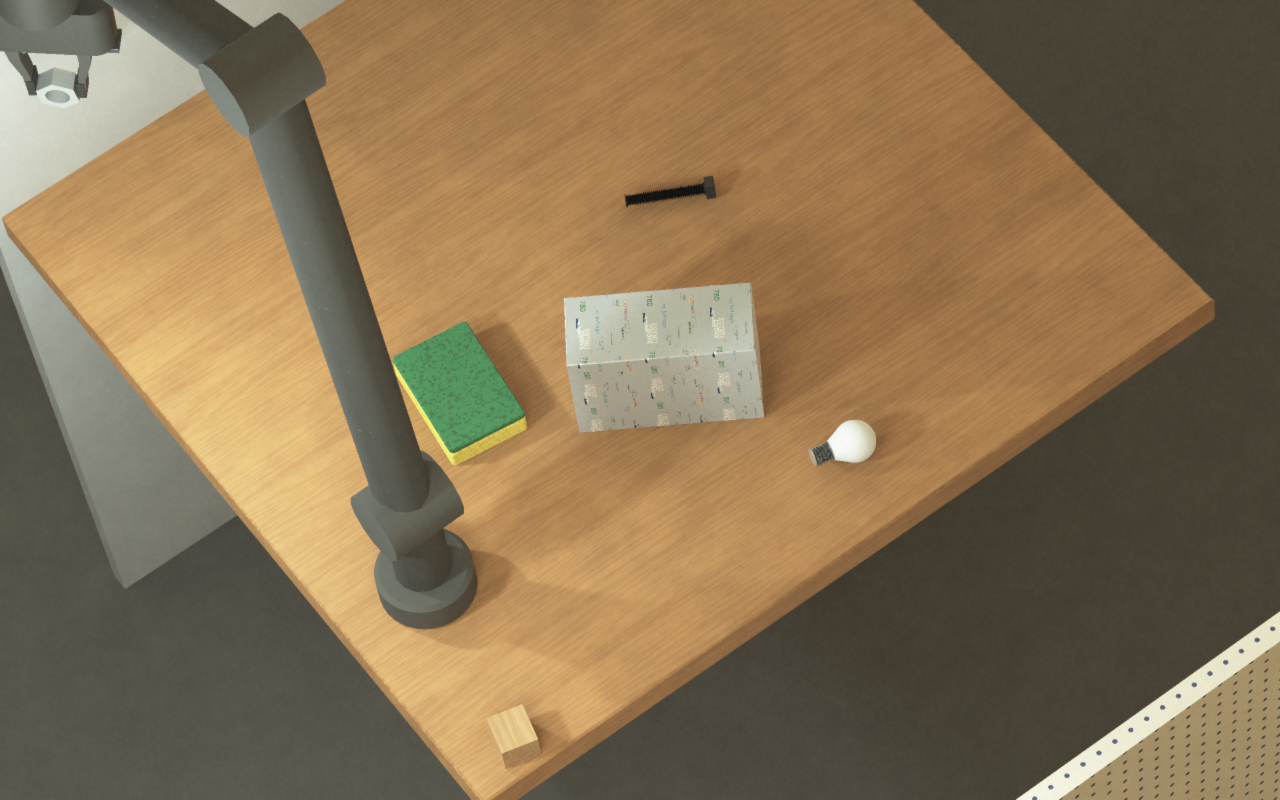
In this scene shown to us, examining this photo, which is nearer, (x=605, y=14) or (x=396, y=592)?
(x=396, y=592)

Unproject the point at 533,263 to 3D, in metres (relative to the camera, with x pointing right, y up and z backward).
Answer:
(-0.091, 0.116, -4.053)

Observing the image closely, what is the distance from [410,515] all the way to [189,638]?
92.3cm

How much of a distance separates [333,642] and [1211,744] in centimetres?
115.4

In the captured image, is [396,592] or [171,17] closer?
[171,17]

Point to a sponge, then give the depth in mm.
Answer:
(460, 393), 3959 mm

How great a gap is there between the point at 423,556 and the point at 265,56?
0.597 metres

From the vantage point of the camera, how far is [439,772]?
452.2cm

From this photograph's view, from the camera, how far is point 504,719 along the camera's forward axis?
3.790m

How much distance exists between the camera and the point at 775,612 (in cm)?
386.7

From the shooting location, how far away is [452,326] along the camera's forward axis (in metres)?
4.026

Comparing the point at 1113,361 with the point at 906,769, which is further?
the point at 906,769

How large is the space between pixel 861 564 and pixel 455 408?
76.1 cm

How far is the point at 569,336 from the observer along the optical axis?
3.885 m

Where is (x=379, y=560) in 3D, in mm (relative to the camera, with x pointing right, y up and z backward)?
(-211, -130, -3869)

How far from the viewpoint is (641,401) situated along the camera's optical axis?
392.0 cm

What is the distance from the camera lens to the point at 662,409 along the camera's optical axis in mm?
3932

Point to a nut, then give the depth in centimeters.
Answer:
[57, 88], 393.1 centimeters

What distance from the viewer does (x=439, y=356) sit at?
3.981 meters
